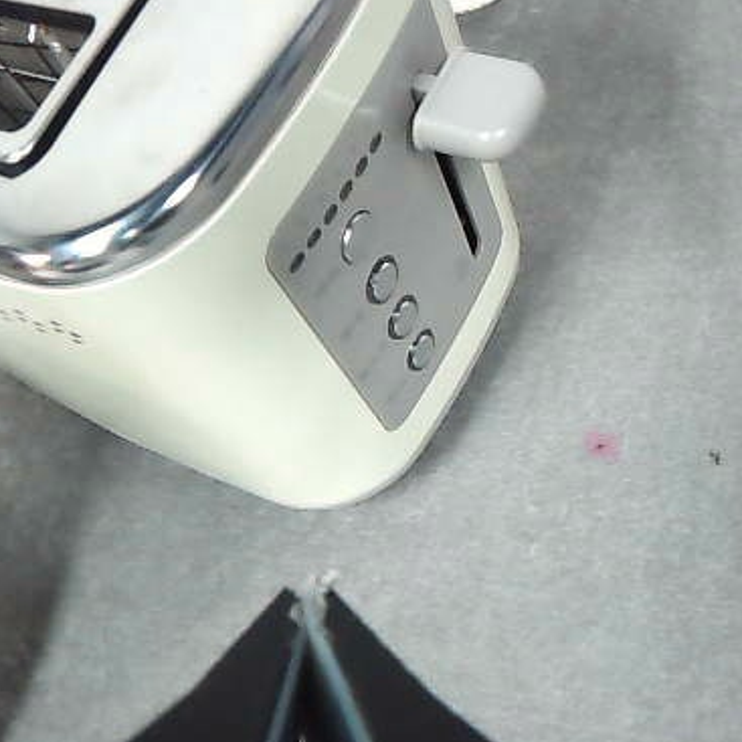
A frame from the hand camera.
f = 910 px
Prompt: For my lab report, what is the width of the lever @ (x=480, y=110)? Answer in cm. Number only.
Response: 3.0

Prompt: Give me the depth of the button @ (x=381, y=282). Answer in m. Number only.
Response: 0.258

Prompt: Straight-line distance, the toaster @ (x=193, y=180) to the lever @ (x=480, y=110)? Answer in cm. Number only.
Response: 7.9

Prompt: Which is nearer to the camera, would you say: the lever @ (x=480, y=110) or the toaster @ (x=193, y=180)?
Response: toaster

